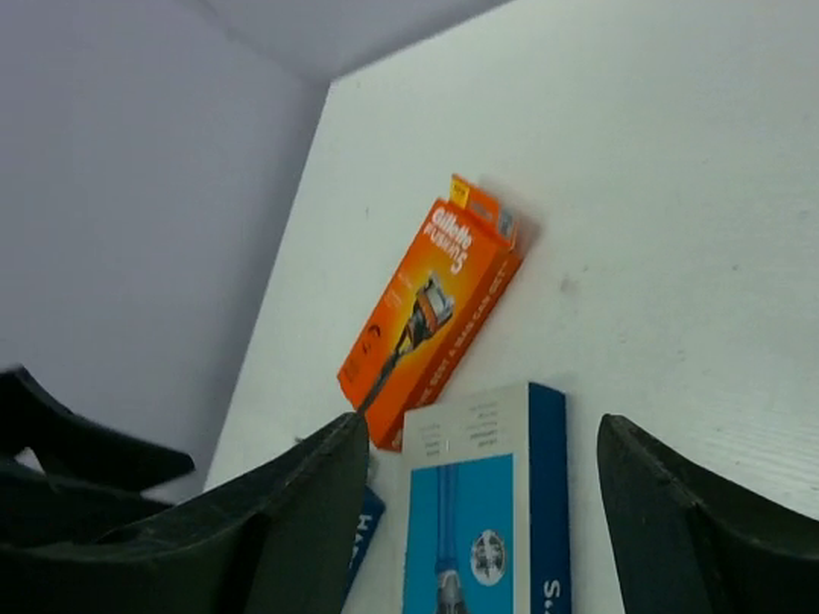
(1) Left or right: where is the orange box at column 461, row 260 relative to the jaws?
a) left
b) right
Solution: a
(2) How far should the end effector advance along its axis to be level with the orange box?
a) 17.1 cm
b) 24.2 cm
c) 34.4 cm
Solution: b
